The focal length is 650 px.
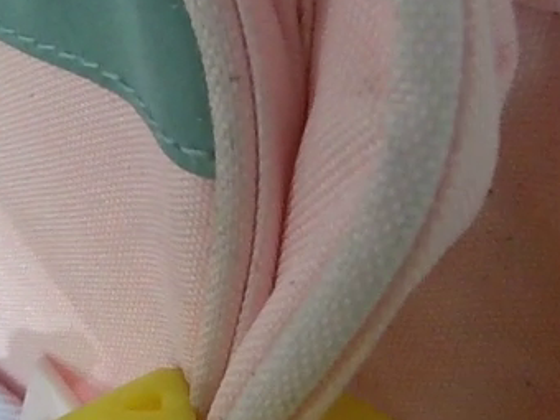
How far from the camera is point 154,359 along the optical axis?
9.4 cm

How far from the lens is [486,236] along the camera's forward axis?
0.089 meters

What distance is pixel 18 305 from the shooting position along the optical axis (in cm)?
10.9

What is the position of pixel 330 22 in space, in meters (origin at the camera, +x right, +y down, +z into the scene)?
(0.005, -0.020, 0.068)

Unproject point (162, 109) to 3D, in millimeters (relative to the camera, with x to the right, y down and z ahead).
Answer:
(-14, -12, 76)

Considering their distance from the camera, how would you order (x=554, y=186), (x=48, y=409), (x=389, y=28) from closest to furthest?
(x=389, y=28), (x=554, y=186), (x=48, y=409)

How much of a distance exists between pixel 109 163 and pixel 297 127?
32 millimetres

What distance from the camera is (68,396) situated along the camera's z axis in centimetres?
10.7

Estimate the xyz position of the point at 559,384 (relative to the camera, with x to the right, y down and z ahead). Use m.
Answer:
(0.036, 0.023, 0.090)

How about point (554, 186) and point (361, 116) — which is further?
point (554, 186)

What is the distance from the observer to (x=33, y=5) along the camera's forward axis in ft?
0.278

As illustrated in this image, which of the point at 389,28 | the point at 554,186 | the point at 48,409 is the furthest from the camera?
the point at 48,409

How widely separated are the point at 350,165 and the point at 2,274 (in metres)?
0.073

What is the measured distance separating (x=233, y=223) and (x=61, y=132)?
0.036m

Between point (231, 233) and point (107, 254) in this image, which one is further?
point (107, 254)

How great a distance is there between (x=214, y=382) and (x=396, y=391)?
0.093 feet

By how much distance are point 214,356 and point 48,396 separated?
0.148ft

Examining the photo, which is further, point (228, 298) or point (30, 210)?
point (30, 210)

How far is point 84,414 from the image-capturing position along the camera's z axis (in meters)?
0.077

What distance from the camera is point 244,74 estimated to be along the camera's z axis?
0.227ft

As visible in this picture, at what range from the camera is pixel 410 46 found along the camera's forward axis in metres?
0.061

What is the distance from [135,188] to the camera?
3.49 inches
